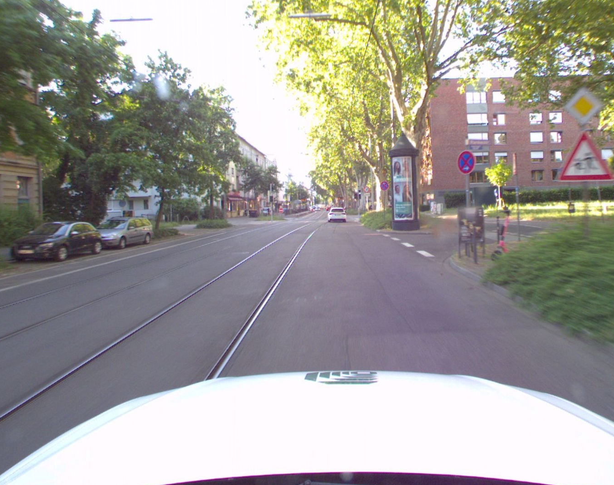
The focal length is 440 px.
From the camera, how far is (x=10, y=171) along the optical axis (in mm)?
23903

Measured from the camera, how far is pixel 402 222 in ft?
77.5

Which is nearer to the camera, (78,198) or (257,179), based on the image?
(78,198)

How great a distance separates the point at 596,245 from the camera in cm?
555

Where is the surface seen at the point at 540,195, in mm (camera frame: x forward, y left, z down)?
(58925, -32465, -6485)

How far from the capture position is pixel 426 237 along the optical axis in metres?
18.9

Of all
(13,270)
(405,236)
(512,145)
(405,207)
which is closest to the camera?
(13,270)

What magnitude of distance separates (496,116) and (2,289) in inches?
2776

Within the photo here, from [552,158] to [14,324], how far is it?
74.8m

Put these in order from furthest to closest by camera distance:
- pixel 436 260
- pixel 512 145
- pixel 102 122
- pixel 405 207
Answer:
pixel 512 145 > pixel 102 122 > pixel 405 207 > pixel 436 260

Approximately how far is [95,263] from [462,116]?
208 ft

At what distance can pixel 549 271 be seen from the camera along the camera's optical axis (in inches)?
231

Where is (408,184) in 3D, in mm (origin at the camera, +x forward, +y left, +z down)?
(23475, -5536, -3168)

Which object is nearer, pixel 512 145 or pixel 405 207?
pixel 405 207

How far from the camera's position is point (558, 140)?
6596 centimetres

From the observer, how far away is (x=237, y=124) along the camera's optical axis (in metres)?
42.4

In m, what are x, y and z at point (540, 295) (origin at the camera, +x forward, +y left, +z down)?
(5.74, -3.11, 0.68)

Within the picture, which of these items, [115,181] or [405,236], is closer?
[405,236]

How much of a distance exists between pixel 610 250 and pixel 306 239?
16119mm

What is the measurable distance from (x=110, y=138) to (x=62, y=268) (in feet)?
47.9

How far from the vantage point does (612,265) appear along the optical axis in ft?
15.0

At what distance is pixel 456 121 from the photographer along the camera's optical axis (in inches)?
2617

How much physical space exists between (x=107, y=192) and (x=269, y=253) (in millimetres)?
21778
